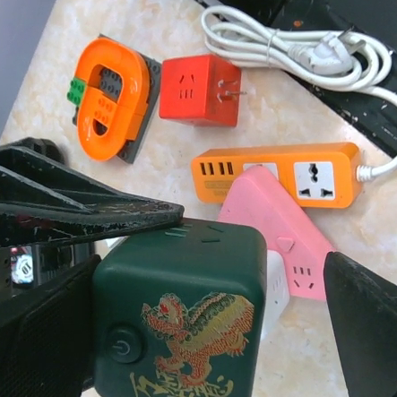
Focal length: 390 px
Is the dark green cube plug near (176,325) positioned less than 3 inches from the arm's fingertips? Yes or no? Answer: yes
